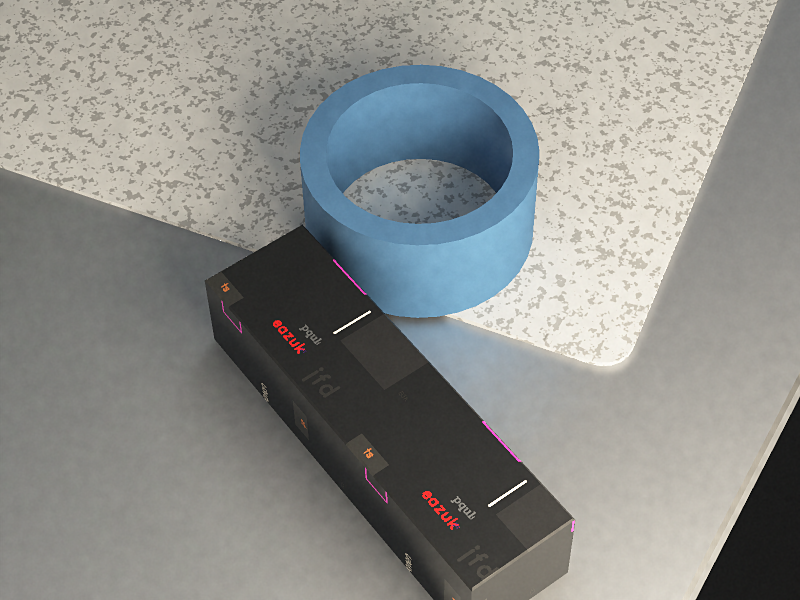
Prompt: Let me know whether the box near (x=388, y=426) is farther from the camera than 20 inches.
Response: Yes.

Prompt: Let me know whether point (x=237, y=358) is farther from the camera than 40 inches.
Response: No.

Prompt: Let me know whether point (x=397, y=413) is farther from the camera than 20 inches.
Response: Yes.

Prompt: Let me know whether point (x=412, y=365) is farther from the camera than 20 inches.
Response: Yes.

